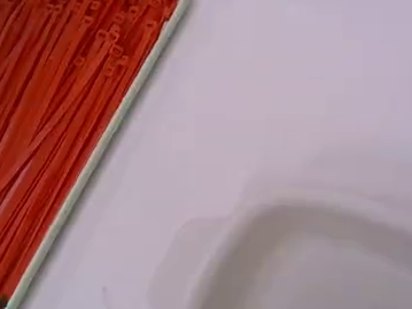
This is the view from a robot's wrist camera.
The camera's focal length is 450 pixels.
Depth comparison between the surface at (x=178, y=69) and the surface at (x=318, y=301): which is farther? the surface at (x=178, y=69)
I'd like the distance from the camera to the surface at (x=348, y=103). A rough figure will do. 11 in
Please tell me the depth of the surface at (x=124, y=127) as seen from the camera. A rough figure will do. 13 in
